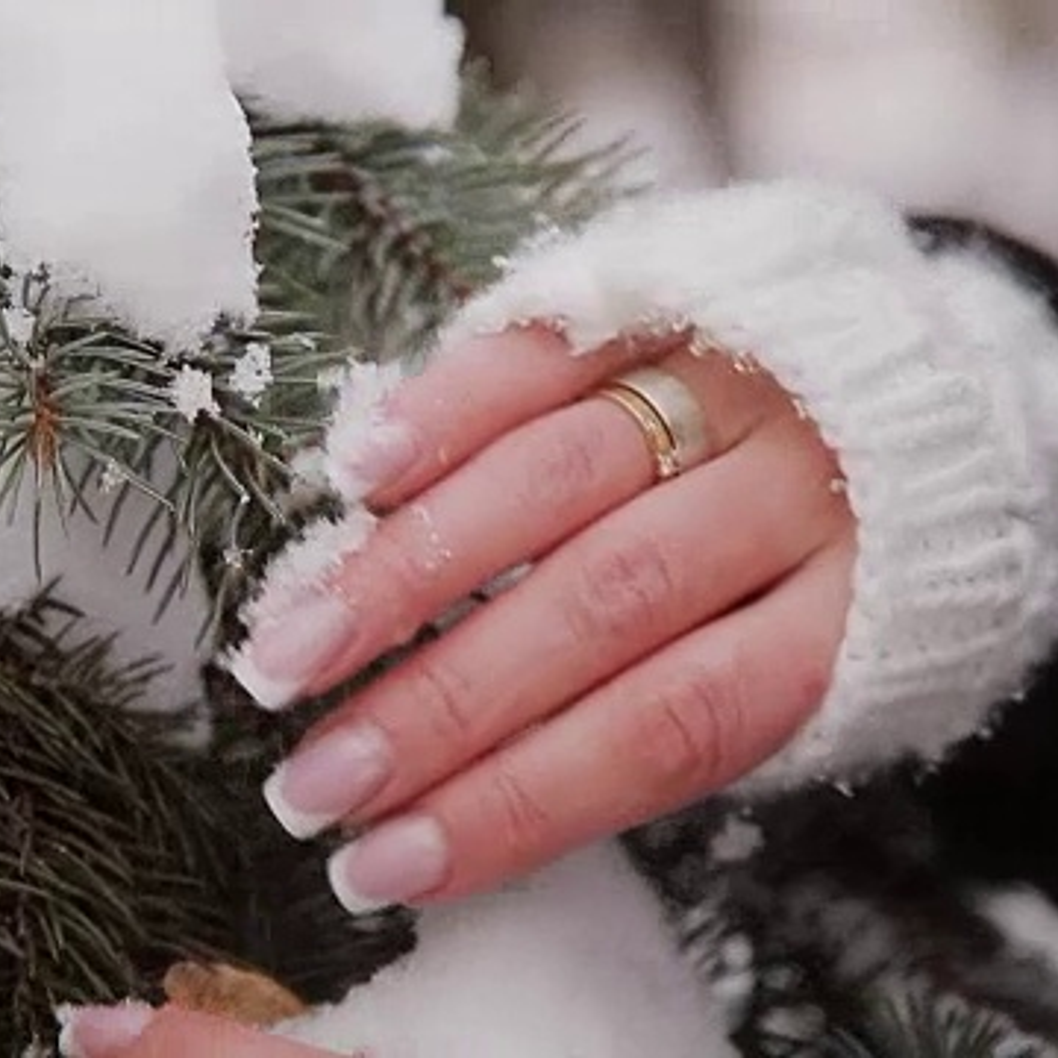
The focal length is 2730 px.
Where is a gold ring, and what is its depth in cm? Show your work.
Pixel: (662, 415)
Edges: (630, 371), (697, 462)
Apparent span = sqrt((697 - 630)^2 + (462 - 371)^2) = 113 px
Real span: about 1.7 cm
Depth = focal length * real span / apparent span = 2730 * 1.7 / 113 = 41.1 cm
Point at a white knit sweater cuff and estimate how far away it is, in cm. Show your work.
Pixel: (894, 421)
Edges: (695, 198), (1047, 650)
Apparent span = sqrt((1047 - 695)^2 + (650 - 198)^2) = 573 px
Real span: about 8.7 cm
Depth = focal length * real span / apparent span = 2730 * 8.7 / 573 = 41.5 cm
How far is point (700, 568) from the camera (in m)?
0.407
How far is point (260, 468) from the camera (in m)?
0.341
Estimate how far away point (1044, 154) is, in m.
0.528
